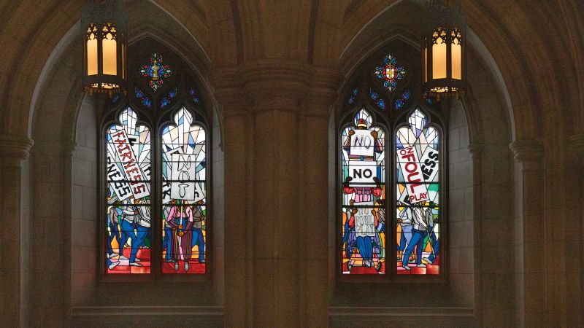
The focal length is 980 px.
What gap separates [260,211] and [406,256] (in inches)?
281

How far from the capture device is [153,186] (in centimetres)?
1723

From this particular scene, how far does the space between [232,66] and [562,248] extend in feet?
18.9

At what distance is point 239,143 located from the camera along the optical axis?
430 inches

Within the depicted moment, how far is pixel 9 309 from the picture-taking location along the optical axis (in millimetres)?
14219

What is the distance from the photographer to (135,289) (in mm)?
16891

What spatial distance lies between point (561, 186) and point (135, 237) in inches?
291

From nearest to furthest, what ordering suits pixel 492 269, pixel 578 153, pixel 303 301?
pixel 303 301, pixel 578 153, pixel 492 269

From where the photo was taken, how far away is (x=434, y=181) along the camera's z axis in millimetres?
17438

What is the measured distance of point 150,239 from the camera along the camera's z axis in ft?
56.4

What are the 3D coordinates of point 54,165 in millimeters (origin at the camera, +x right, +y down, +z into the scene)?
(-3934, 18, 16234)

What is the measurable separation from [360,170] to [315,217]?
22.4 ft

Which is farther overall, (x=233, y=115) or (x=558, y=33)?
(x=558, y=33)

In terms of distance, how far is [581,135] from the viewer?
43.5 feet

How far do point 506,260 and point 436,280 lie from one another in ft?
4.86

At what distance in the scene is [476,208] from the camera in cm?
1644

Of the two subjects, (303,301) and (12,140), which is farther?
(12,140)

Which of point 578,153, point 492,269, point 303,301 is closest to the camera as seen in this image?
point 303,301

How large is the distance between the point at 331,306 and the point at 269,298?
20.1 feet

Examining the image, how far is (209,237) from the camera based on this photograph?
17.2m

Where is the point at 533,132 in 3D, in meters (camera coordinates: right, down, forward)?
(3.60, -0.47, 14.57)

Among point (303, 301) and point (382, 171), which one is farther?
point (382, 171)

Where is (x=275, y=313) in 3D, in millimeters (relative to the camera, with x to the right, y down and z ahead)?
(-174, 1592, 10406)
